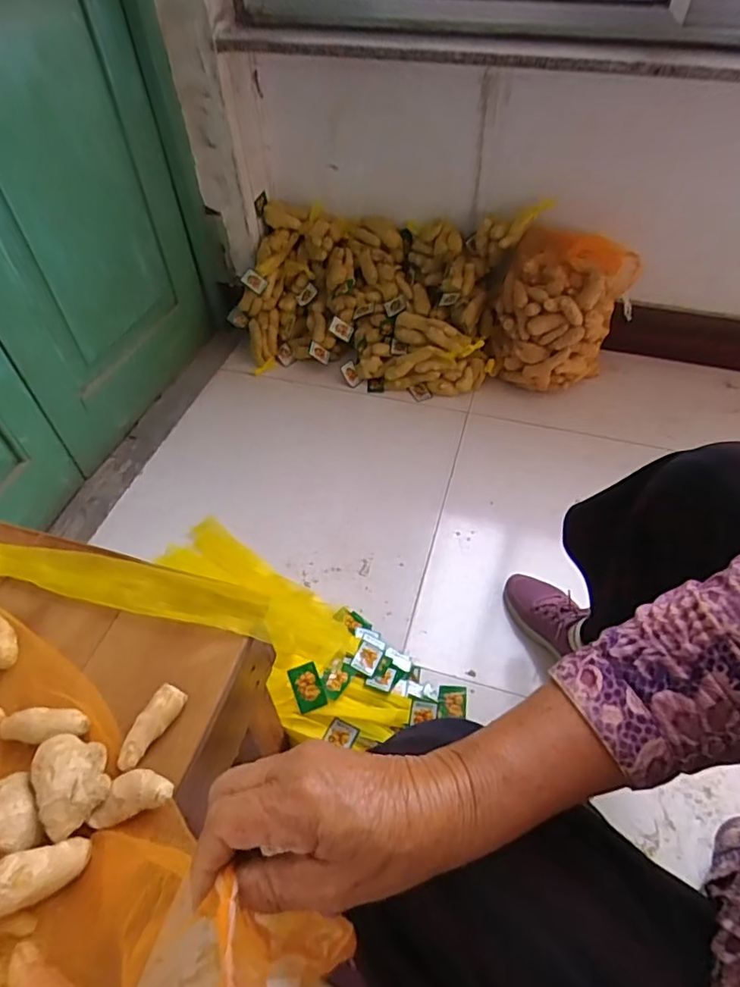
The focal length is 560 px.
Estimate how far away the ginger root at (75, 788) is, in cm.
38.2
